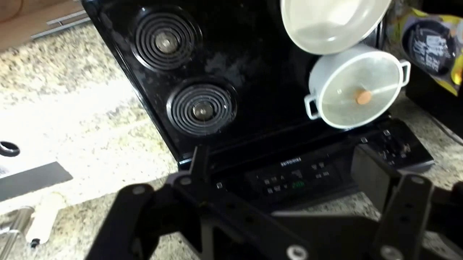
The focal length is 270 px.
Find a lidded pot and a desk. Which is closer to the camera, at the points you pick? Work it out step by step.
Lidded pot: at (349, 86), depth ≈ 74.8 cm
Desk: at (90, 115), depth ≈ 84.8 cm
Depths: 74.8 < 84.8
Closer: lidded pot
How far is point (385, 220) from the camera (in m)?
0.085
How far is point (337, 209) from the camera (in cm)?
82.8
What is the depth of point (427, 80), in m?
0.861
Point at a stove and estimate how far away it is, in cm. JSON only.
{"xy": [267, 97], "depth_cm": 84.8}
